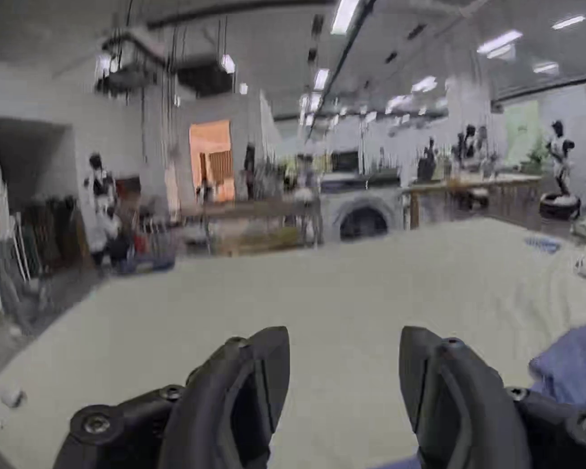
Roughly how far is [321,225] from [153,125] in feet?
18.707

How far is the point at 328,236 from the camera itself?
173.9cm

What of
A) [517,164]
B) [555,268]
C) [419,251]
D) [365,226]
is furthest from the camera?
[517,164]

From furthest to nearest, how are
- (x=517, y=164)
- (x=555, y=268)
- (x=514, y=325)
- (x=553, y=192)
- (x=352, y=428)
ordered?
(x=517, y=164), (x=553, y=192), (x=555, y=268), (x=514, y=325), (x=352, y=428)

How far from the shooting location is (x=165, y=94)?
5327 millimetres

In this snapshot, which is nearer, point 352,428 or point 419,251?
point 352,428

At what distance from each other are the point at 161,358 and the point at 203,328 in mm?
145

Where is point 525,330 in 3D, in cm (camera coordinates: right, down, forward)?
(49.5, 23.0, 37.7)

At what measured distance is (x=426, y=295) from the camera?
2.079 feet

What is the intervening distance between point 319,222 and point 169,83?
20.491 ft

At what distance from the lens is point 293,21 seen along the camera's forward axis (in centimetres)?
563.4

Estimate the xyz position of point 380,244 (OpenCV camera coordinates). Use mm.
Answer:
(398, 48, 1127)

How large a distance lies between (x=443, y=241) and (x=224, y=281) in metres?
0.938

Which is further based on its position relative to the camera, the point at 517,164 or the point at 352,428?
the point at 517,164

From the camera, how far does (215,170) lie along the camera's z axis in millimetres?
6407

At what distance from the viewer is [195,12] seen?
295.3 cm

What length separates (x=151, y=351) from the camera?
53.3 centimetres

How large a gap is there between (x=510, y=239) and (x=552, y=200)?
3.498 meters

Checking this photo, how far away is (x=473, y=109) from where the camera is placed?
5167mm

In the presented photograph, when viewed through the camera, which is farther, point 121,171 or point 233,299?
point 121,171

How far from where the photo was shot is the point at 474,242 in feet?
3.002

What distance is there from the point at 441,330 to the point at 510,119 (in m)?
5.991

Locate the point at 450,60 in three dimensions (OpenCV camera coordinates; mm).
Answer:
(4174, -4843, 5010)
